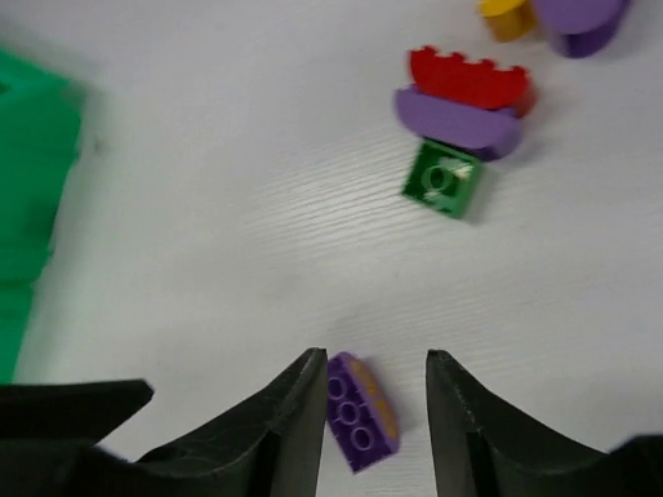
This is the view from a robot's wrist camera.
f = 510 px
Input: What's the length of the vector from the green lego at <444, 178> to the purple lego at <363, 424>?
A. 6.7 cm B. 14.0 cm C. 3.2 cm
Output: B
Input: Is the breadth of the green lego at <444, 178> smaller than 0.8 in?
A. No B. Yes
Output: A
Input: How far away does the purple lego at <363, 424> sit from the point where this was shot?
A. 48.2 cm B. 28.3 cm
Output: B
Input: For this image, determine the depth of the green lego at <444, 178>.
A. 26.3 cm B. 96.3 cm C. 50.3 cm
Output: A
